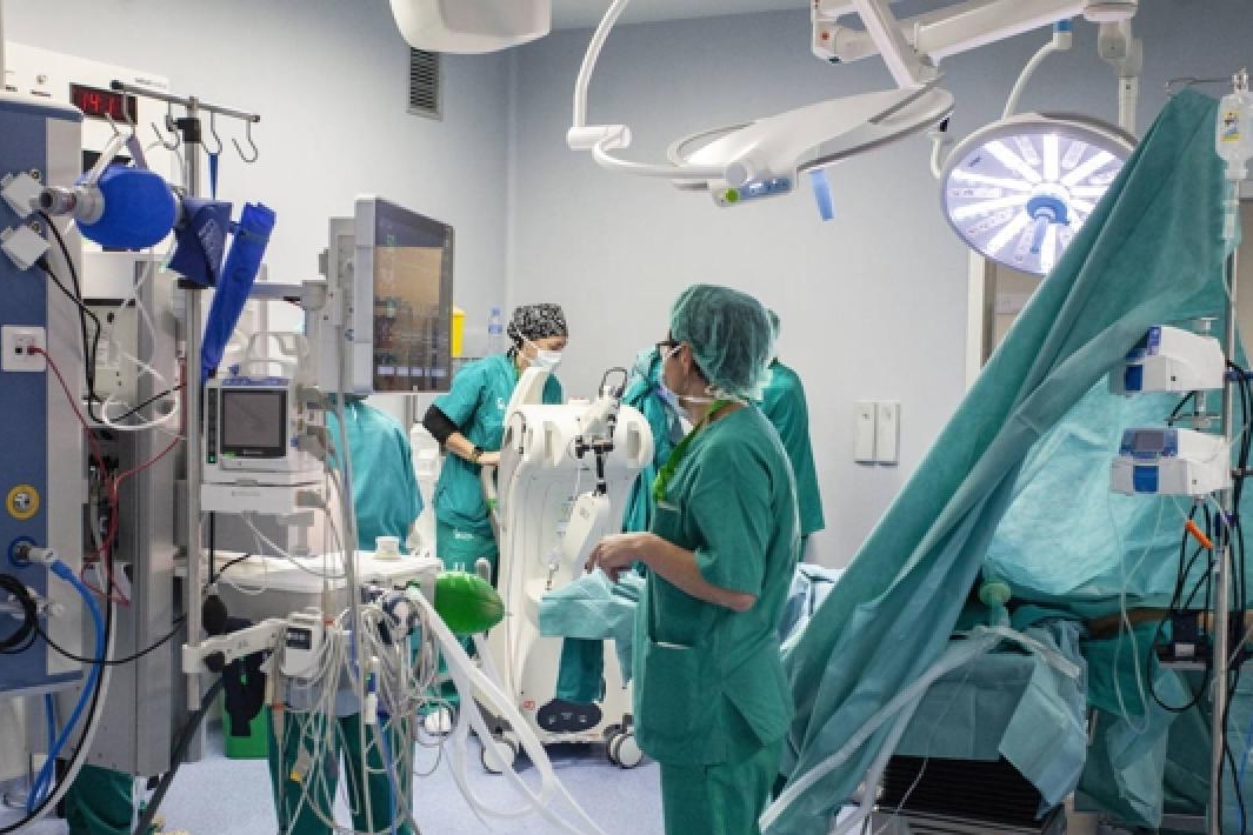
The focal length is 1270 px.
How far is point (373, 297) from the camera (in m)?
2.277
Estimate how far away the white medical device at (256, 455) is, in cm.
225.2
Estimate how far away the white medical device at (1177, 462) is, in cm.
234.2
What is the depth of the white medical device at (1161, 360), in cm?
232.4
